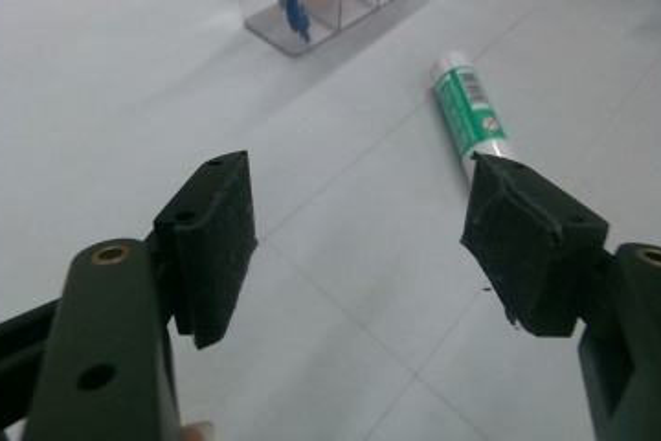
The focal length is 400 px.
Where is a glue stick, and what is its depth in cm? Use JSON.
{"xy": [470, 111], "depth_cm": 21.0}
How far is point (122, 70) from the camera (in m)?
0.26
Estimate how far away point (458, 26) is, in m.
0.29
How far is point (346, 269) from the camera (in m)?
0.19
